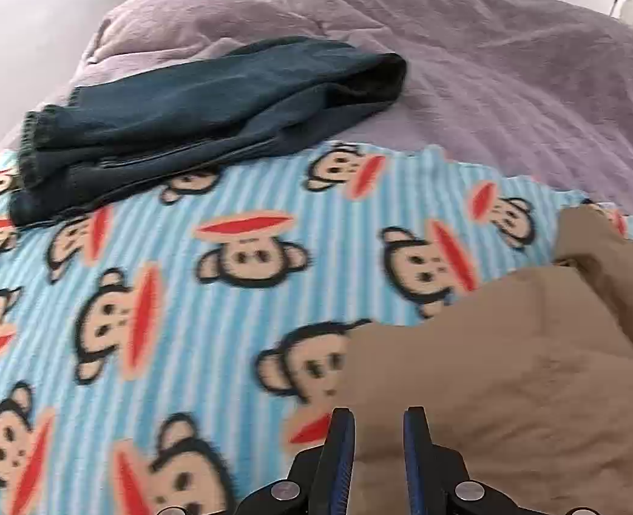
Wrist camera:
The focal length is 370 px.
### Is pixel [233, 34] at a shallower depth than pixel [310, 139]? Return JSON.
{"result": false}

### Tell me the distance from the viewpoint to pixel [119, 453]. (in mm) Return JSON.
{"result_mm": 158}

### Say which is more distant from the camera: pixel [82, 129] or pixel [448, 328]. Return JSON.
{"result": "pixel [82, 129]"}

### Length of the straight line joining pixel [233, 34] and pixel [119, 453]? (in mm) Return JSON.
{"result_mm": 635}

